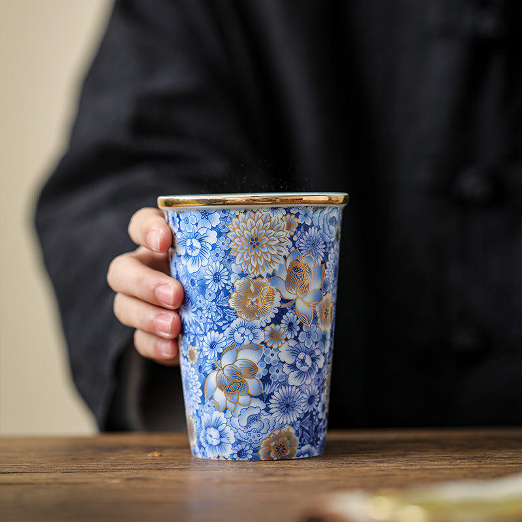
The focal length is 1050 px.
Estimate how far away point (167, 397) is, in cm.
59.6
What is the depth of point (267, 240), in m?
0.434
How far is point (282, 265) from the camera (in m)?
0.437
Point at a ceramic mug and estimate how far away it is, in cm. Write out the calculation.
Location: (256, 320)
Endpoints: (256, 194), (258, 459)
Size in the image = √((258 - 256)² + (459 - 194)²) = 265 px
Real size ≈ 11.2 cm
Distance from the camera = focal length × real size / size in the image = 1050 × 11.2 / 265 = 44.4 cm
